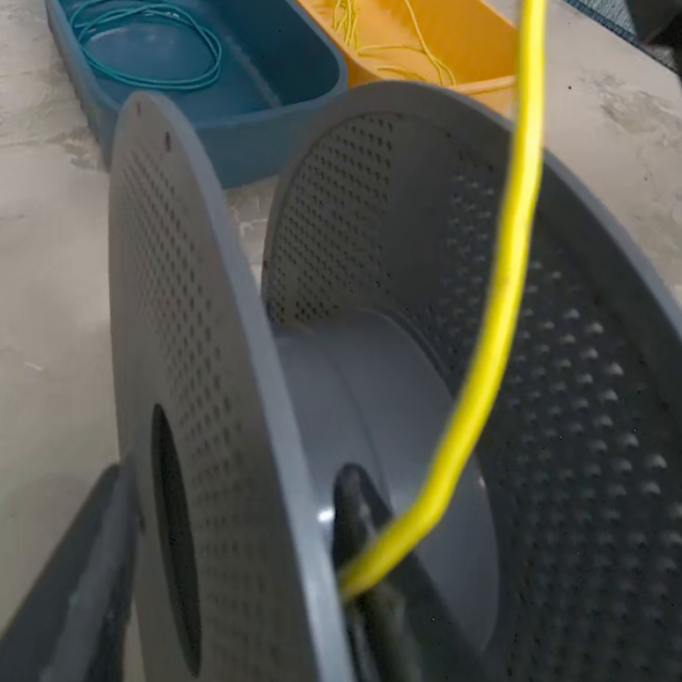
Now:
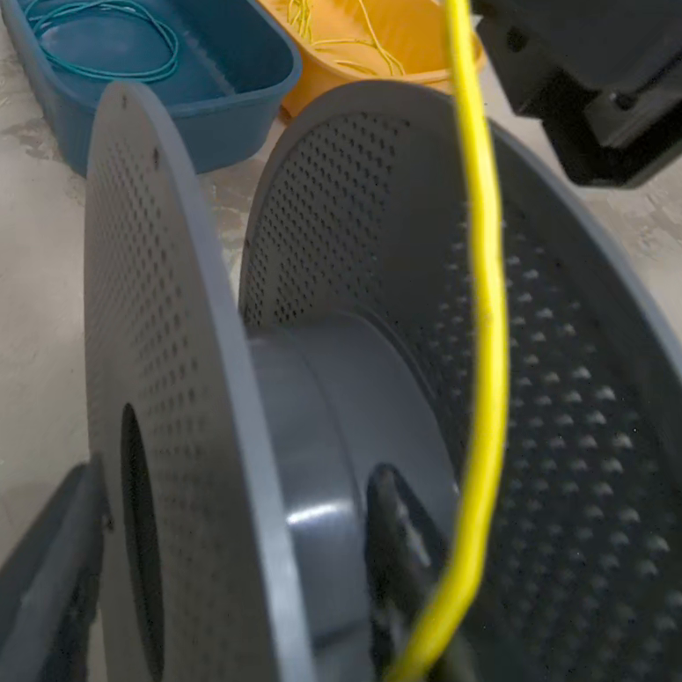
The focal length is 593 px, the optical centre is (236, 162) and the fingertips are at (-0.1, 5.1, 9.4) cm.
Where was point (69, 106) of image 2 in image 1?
[109, 115]
